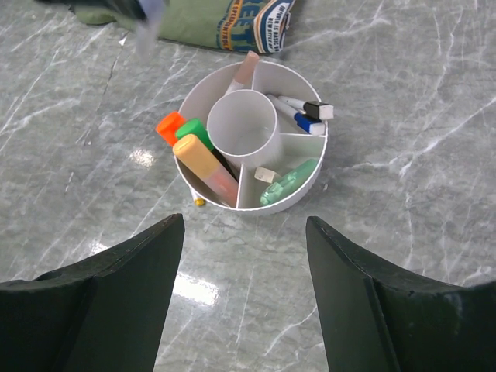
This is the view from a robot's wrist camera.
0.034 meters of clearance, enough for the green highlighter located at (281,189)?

Yes

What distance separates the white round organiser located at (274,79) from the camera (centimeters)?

31

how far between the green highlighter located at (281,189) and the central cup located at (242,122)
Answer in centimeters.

9

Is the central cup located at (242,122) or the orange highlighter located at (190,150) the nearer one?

orange highlighter

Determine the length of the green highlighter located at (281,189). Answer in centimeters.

6

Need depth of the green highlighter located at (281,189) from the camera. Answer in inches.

11

